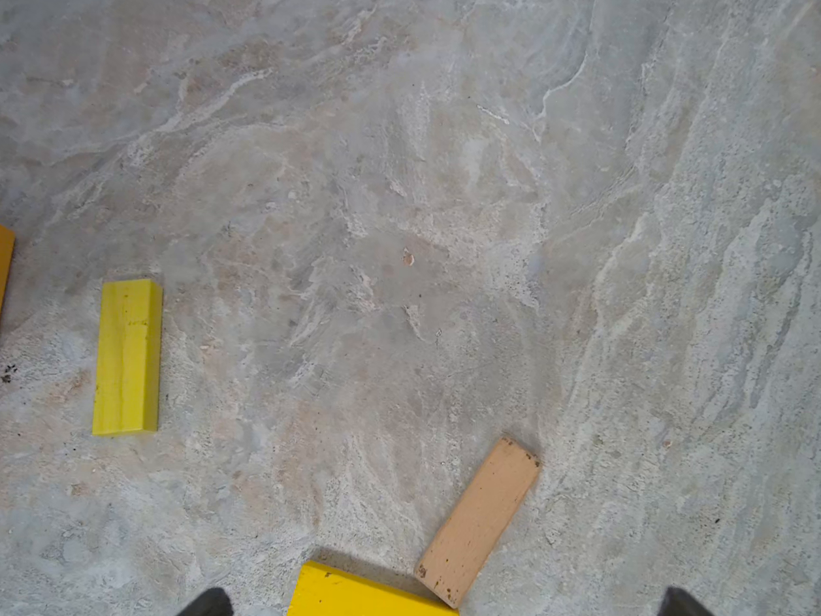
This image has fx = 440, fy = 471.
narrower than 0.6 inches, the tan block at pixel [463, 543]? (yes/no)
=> no
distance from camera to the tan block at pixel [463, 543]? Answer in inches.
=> 9.8
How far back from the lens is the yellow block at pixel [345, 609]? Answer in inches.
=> 9.4
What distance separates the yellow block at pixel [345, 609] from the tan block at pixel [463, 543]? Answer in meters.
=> 0.072
